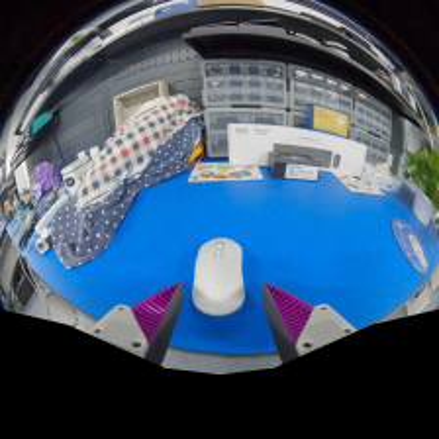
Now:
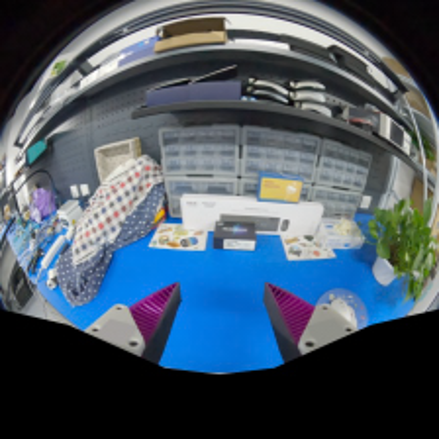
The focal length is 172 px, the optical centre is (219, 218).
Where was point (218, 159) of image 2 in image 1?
[267, 91]
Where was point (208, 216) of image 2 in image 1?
[260, 146]
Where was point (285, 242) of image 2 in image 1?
[339, 177]
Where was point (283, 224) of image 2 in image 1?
[335, 159]
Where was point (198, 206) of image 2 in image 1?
[250, 134]
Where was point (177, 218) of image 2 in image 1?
[217, 157]
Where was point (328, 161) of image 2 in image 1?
[361, 107]
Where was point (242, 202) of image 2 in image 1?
[296, 131]
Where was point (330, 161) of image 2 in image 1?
[362, 107]
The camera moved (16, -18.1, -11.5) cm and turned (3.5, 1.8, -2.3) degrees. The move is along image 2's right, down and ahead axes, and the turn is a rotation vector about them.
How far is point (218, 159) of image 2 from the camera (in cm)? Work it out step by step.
Same point in image 1: (267, 91)
Lens distortion: too large to triangulate
Estimated depth ~ 57.2 cm
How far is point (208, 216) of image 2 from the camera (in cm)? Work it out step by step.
Same point in image 1: (260, 146)
Lens distortion: too large to triangulate
Estimated depth ~ 62.2 cm
